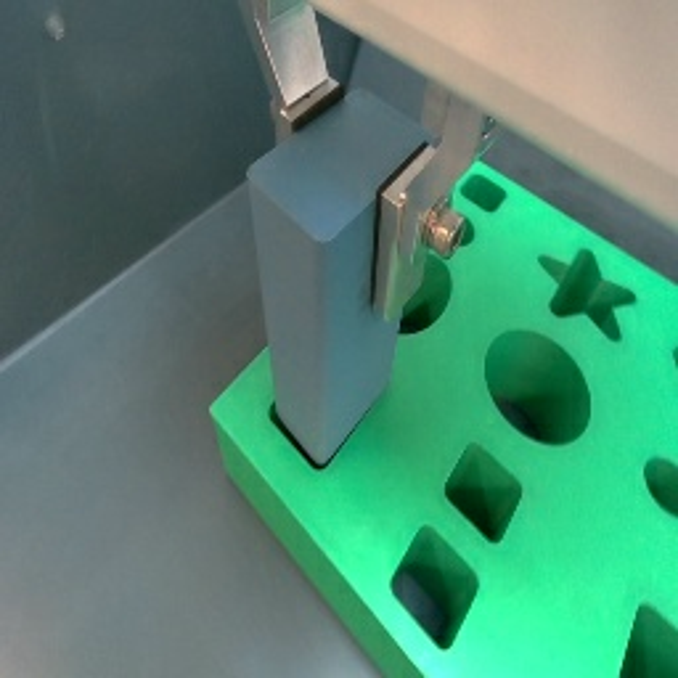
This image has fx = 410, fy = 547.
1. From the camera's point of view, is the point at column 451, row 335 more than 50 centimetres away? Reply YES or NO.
NO
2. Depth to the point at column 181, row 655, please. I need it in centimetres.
18.7 centimetres.
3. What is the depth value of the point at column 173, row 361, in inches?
Depth: 10.3 inches.
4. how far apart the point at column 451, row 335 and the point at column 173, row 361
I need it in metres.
About 0.170 metres, straight-line.
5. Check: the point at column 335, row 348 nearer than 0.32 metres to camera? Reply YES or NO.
YES
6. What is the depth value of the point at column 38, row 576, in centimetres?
19.9 centimetres or so.
